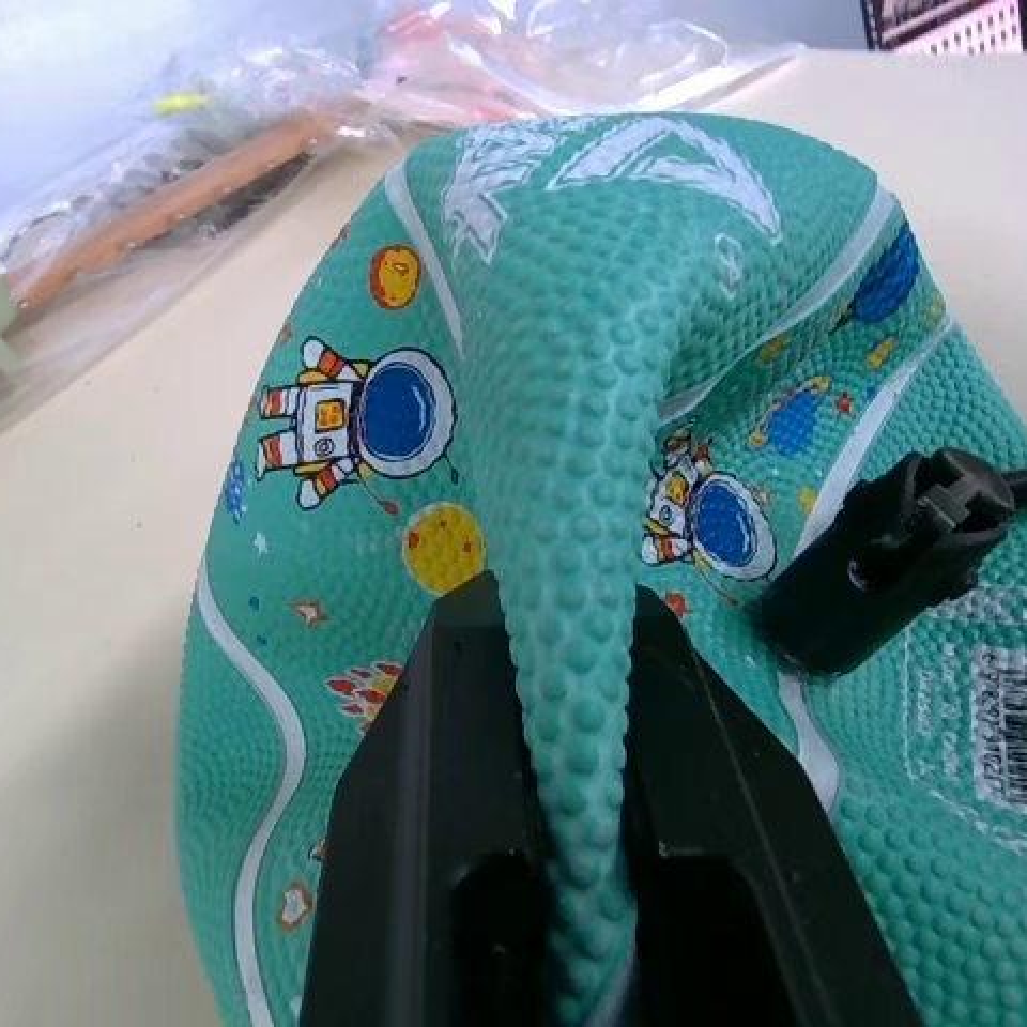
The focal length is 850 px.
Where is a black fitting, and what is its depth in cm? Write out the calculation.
Position in the image: (880, 557)
Edge pixels: (766, 636), (999, 477)
Size in pixels = √((999 - 766)² + (636 - 477)²) = 282 px
True size ≈ 3.8 cm
Distance = focal length · true size / size in pixels = 850 · 3.8 / 282 = 11.5 cm
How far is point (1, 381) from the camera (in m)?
0.38
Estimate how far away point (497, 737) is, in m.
0.06
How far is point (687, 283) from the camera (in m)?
0.07
